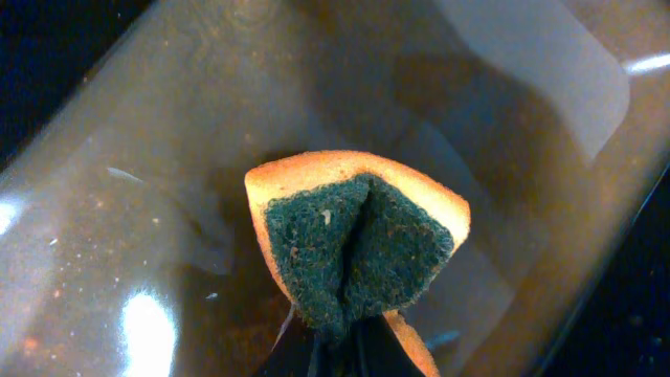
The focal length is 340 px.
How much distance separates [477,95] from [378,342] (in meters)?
0.090

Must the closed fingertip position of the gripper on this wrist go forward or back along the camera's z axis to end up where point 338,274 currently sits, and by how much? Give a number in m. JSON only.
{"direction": "back", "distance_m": 0.020}

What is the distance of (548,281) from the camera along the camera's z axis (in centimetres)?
12.5

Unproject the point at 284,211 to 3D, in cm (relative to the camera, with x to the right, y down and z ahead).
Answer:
(-1.1, 0.5, 7.2)

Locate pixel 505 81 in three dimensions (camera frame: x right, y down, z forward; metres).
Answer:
(0.059, -0.038, 0.119)

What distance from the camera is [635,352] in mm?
106

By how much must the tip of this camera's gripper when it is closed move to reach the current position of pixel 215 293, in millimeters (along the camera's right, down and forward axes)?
(-35, -3, 4)

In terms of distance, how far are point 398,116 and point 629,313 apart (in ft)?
0.335

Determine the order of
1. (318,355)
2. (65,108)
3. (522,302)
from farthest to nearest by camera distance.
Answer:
(522,302), (65,108), (318,355)

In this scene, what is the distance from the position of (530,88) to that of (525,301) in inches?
3.03

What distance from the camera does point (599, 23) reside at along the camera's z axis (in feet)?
0.415

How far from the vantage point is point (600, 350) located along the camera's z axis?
113 millimetres

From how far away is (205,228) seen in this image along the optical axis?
98 mm

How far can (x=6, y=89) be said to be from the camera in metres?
0.075

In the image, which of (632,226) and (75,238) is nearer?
(75,238)

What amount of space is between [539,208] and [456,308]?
0.156 feet

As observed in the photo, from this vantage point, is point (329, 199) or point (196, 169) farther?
point (196, 169)

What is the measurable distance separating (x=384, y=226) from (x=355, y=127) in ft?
0.142

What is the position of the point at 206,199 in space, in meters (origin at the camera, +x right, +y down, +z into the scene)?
(-0.038, 0.003, 0.098)

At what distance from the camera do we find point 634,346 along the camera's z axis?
10.7cm

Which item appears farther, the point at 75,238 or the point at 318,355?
the point at 75,238

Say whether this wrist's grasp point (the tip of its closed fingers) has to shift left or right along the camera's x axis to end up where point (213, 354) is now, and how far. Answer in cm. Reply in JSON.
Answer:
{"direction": "left", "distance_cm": 3.6}

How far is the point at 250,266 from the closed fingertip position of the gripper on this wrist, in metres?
0.028

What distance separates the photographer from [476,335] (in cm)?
11.9

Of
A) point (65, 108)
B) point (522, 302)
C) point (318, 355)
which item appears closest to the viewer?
point (318, 355)

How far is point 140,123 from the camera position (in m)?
0.093

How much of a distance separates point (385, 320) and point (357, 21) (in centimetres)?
8.8
